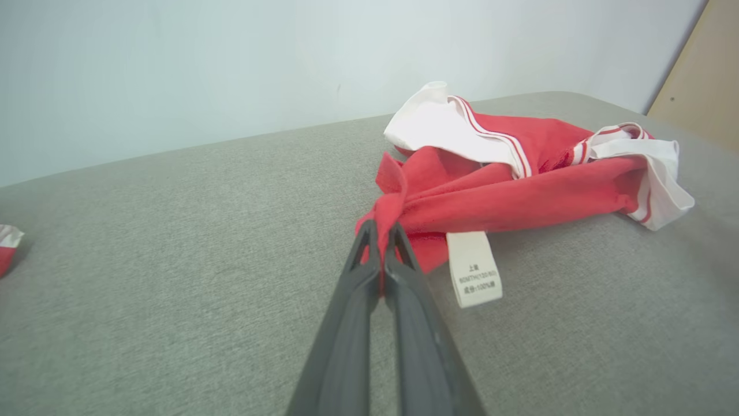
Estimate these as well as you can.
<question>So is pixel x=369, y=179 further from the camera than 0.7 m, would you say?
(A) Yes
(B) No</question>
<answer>B</answer>
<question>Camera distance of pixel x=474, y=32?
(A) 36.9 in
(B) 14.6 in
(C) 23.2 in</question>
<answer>C</answer>
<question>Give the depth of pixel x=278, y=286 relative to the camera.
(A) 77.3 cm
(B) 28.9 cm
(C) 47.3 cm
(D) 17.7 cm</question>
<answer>D</answer>
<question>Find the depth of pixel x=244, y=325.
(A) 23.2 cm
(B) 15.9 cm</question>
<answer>B</answer>
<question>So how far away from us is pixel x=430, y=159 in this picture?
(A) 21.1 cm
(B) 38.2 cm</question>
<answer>A</answer>
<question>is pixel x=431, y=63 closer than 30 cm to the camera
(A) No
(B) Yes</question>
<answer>A</answer>
